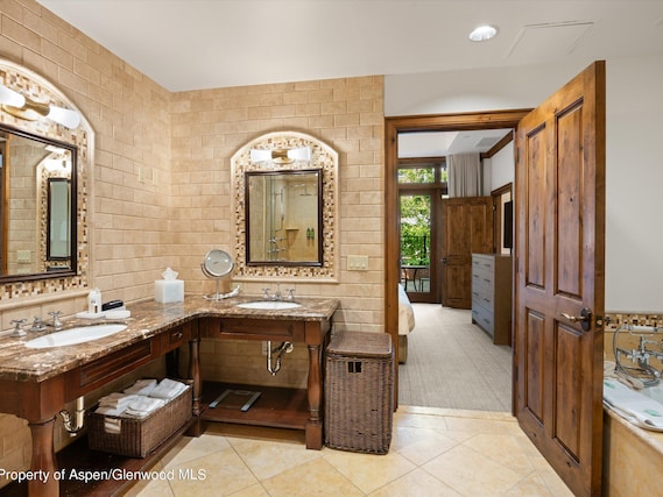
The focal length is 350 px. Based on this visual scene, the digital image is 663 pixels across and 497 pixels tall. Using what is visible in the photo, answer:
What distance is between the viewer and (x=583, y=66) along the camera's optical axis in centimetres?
258

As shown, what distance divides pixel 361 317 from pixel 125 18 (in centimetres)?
252

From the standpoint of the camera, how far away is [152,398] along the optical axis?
2.15 meters

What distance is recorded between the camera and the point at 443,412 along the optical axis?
9.11ft

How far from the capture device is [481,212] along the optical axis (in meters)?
6.45

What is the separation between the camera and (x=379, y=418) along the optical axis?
2.20 m

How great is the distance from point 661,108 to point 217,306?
333cm

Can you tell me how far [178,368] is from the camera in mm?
2963

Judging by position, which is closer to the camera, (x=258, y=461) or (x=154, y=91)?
(x=258, y=461)

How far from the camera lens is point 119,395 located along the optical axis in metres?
2.13

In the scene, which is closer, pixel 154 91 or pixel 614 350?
pixel 614 350

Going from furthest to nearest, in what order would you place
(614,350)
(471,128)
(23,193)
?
(471,128) → (614,350) → (23,193)

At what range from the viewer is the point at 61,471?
184cm

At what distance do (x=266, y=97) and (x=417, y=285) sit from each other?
5.53 meters

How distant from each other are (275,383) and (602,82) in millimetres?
2901

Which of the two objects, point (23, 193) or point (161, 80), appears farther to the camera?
point (161, 80)

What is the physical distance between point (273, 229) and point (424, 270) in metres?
5.12

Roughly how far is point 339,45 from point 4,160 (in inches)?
79.8

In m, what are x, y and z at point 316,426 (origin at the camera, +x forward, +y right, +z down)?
(2.26, -0.10, 1.15)

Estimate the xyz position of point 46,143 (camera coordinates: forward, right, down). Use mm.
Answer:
(1947, -1615, -593)

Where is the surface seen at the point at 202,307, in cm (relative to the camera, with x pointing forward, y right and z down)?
(240, -89, 41)

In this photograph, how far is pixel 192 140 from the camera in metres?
3.05

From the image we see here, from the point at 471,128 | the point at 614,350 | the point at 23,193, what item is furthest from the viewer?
the point at 471,128
